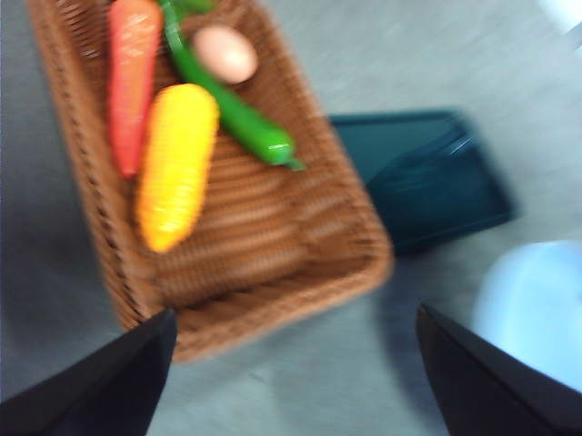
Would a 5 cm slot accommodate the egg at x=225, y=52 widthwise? Nope.
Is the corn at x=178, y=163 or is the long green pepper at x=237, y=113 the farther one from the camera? The long green pepper.
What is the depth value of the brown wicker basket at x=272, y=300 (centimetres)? About 27.5 cm.
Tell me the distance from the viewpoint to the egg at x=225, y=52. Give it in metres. About 0.367 m.
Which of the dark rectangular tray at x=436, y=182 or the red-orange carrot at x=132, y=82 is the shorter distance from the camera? The red-orange carrot.
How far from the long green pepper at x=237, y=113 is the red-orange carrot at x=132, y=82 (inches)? About 3.3 in.
